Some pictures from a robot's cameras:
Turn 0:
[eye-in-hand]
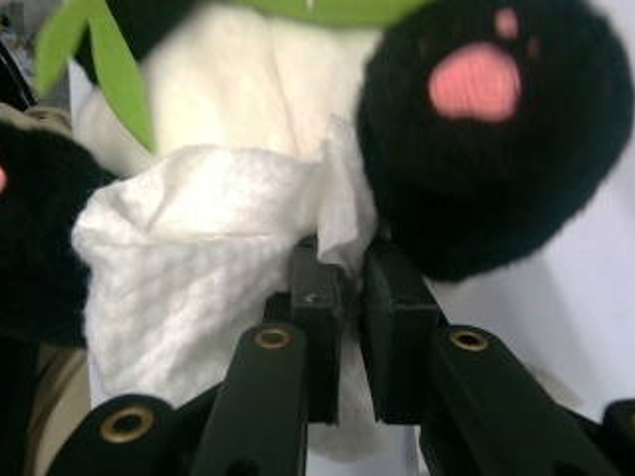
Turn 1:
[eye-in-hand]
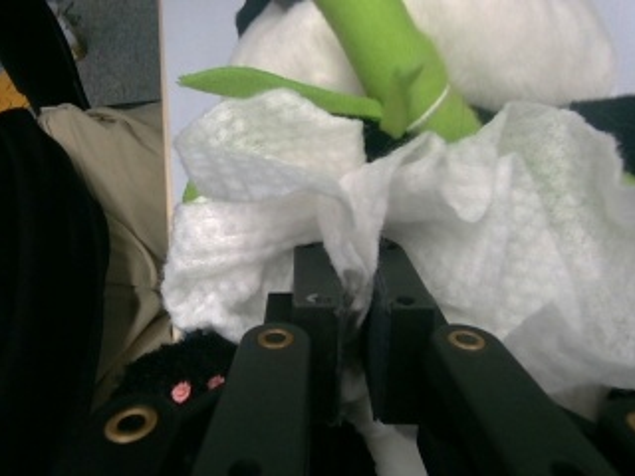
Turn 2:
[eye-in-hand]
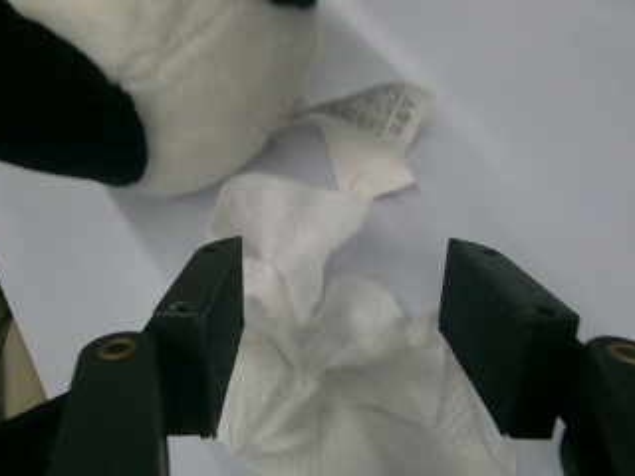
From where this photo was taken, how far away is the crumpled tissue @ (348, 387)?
About 165 millimeters from the camera.

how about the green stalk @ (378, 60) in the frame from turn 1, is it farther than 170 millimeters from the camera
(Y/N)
N.

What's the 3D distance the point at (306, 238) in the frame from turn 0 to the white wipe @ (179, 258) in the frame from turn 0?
Just about 31 millimeters.

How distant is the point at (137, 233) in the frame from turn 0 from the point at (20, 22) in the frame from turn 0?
1575 millimeters

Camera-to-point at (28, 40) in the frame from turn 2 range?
Somewhere near 121 millimeters.

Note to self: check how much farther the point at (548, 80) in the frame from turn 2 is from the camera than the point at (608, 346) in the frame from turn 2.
I'd say 154 millimeters.

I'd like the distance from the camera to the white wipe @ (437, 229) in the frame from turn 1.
Somewhere near 97 millimeters.

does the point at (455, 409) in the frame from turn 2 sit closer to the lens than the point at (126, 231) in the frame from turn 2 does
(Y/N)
Y.

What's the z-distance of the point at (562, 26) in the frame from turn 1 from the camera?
Roughly 144 millimeters.

